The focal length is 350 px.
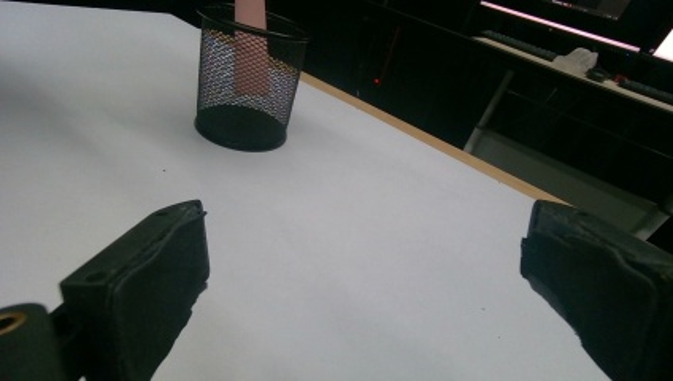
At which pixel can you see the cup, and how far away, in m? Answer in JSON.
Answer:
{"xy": [248, 88], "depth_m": 0.264}

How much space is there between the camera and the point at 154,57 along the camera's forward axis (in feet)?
1.345

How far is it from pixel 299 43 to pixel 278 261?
0.166m

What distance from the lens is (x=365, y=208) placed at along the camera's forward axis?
27.2 centimetres

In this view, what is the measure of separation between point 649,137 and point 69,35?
179.0cm

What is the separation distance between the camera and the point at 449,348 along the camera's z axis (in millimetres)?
185

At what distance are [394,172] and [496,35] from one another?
1.282m

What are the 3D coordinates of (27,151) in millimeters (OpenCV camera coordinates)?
(-196, -25, 218)

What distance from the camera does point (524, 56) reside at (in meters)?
1.028

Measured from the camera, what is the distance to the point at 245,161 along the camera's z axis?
281mm

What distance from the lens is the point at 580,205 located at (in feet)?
4.983

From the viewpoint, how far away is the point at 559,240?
78 mm

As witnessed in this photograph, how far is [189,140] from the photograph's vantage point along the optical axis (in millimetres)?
282

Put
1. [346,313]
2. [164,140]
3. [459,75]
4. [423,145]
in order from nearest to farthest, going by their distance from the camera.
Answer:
[346,313], [164,140], [423,145], [459,75]

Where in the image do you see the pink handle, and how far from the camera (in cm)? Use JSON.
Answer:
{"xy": [253, 48], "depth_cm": 24.8}

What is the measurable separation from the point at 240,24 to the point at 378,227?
17.4 cm

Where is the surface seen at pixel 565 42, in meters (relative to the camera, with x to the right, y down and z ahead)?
(0.893, -0.576, 1.329)

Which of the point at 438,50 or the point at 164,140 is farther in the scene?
the point at 438,50
